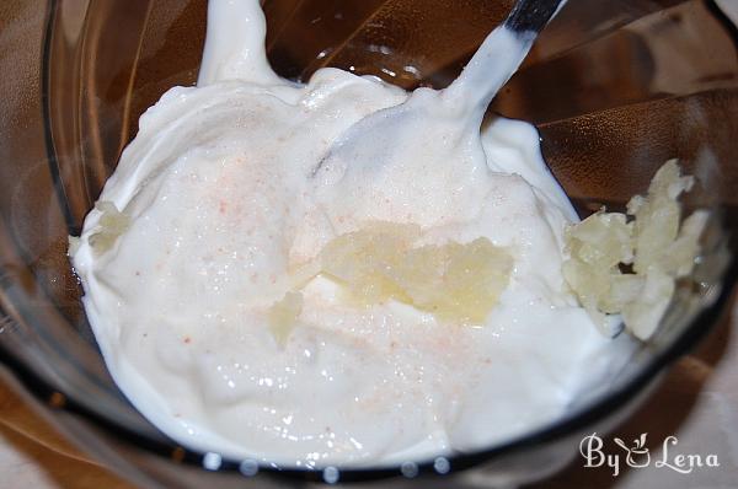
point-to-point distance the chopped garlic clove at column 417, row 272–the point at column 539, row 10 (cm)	6.1
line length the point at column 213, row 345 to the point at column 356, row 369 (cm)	2.6
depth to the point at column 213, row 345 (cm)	23.5
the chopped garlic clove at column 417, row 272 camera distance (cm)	24.1
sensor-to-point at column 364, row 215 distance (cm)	25.4
